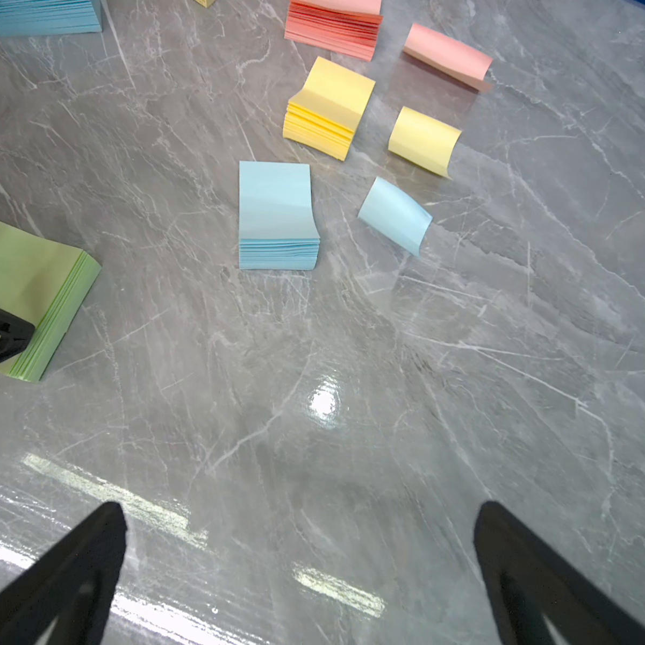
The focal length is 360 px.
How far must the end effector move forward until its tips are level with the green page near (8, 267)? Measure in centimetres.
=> 15 centimetres more.
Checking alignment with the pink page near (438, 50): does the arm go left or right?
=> I'd say right.
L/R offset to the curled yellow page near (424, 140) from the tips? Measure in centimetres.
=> 10 centimetres right, approximately.
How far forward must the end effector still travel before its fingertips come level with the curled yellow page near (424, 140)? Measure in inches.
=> 10 inches more.
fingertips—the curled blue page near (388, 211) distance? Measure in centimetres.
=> It measures 22 centimetres.
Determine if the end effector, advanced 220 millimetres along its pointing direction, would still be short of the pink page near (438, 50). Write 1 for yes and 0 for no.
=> 1
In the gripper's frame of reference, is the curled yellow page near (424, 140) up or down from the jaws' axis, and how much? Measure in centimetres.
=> Shift 8 centimetres up.
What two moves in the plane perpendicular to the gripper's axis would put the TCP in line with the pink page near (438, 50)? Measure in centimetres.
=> You'd move 12 centimetres right and 14 centimetres up.
